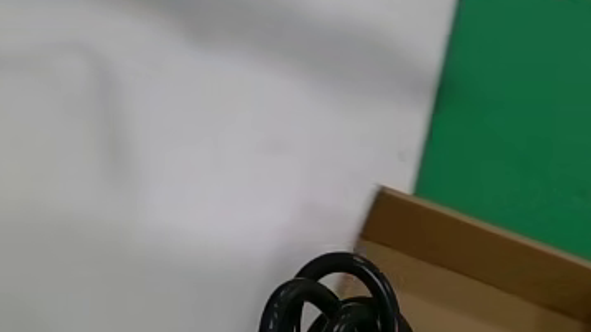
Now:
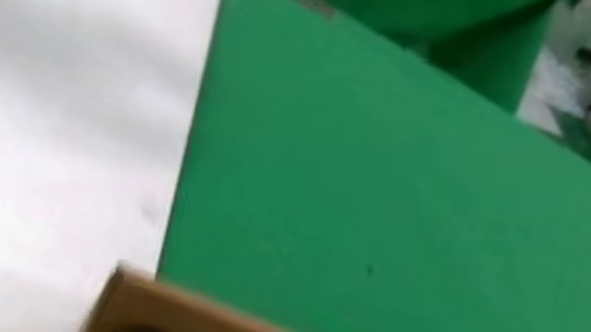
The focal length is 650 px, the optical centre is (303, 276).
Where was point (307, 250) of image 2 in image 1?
[526, 180]
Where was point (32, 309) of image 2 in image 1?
[328, 216]
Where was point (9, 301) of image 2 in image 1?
[314, 210]
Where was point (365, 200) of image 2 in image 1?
[581, 141]
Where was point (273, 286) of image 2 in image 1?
[496, 206]
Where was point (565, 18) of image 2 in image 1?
out of view
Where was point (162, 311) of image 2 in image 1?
[410, 209]
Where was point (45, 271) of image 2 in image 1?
[335, 193]
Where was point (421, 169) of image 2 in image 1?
out of view
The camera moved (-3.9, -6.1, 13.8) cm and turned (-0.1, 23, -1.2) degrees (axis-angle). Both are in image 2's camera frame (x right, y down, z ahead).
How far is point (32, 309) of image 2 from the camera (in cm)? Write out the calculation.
In image 1: (328, 216)
Lens distortion: small
With the camera's turn undone = (328, 216) rotated by (0.1, -23, 1.2) degrees = (58, 208)
Shift in y = 208 − 309 = -101 px
Pixels from centre = 208 − 276 = -68 px
Depth = (focal length × move down − pixels from centre × move ahead) ÷ shift = (650 × (-6.1) − (-68) × 13.8) ÷ (-101) = (-3965 − (-938.4)) ÷ (-101) = -3026.6 ÷ (-101) = 30.0 cm
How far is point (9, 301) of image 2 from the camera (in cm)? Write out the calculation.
In image 1: (314, 210)
Lens distortion: small
With the camera's turn undone = (314, 210) rotated by (0.1, -23, 1.2) degrees = (42, 201)
Shift in y = 201 − 301 = -100 px
Pixels from centre = 201 − 276 = -75 px
Depth = (focal length × move down − pixels from centre × move ahead) ÷ shift = (650 × (-6.1) − (-75) × 13.8) ÷ (-100) = (-3965 − (-1035)) ÷ (-100) = -2930 ÷ (-100) = 29.3 cm
